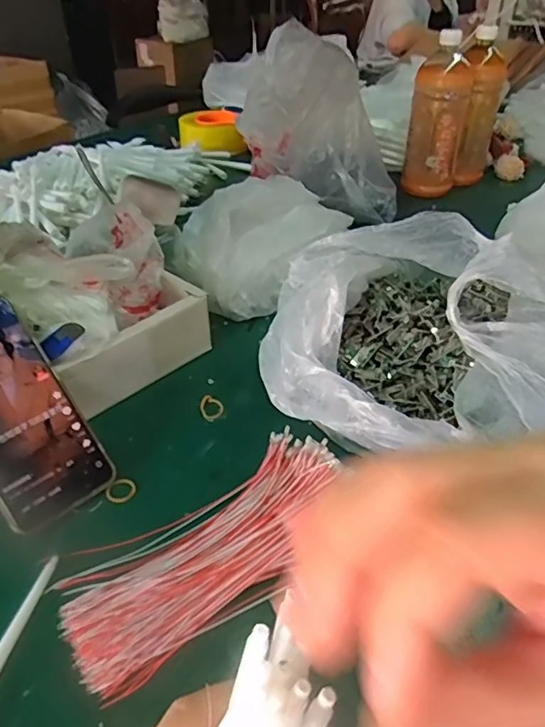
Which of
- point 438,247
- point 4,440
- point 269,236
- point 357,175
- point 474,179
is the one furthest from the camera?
point 474,179

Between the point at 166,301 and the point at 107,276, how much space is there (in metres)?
0.079

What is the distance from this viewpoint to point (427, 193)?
90.0 centimetres

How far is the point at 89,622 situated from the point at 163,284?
0.323 metres

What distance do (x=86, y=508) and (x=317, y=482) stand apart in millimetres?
167

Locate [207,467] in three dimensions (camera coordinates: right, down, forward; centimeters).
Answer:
(-5.1, 8.1, 42.9)

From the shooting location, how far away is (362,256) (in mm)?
498

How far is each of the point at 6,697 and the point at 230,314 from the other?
387 mm

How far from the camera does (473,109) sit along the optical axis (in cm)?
87.4

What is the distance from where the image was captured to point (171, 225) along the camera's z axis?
0.619 meters

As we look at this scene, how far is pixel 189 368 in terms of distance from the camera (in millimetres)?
533

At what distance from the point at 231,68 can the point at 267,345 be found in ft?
2.979

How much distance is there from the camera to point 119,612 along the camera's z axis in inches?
12.18

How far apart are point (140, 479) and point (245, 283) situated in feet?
0.856

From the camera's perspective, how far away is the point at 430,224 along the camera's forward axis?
49.5 centimetres

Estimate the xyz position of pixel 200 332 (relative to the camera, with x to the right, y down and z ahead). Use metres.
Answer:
(-0.068, -0.029, 0.519)

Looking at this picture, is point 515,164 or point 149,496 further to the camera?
point 515,164

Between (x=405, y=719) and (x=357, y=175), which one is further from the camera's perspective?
(x=357, y=175)

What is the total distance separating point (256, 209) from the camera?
61.3cm

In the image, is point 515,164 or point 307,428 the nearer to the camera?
point 307,428

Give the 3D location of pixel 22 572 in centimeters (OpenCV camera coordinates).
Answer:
(-16.1, 13.5, 35.1)

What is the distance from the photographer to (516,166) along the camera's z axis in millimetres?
957

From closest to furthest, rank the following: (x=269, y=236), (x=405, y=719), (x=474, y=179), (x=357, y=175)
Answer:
(x=405, y=719) → (x=269, y=236) → (x=357, y=175) → (x=474, y=179)
